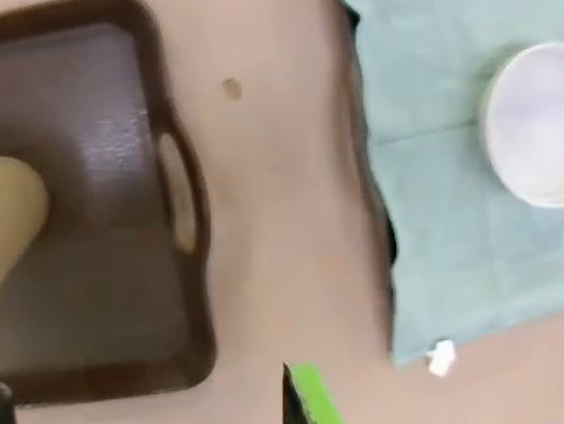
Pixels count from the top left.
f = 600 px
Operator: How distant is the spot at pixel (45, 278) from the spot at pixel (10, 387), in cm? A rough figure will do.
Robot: 10 centimetres
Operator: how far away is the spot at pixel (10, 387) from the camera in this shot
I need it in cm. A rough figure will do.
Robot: 42 centimetres
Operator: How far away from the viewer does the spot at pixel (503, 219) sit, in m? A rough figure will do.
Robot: 0.45 metres
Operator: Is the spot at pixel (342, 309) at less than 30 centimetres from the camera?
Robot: no
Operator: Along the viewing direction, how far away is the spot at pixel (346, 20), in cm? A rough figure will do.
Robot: 41 centimetres
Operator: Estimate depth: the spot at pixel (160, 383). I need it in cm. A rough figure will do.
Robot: 42 centimetres
